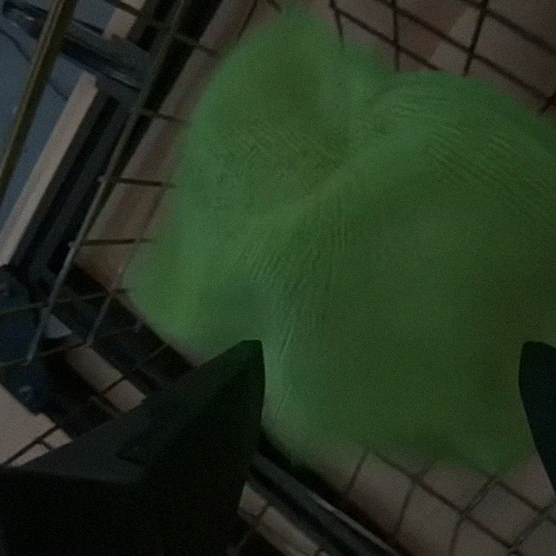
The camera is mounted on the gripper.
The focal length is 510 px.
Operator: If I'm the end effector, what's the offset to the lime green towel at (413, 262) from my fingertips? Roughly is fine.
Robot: 0 inches to the right, 0 inches up, 2 inches forward
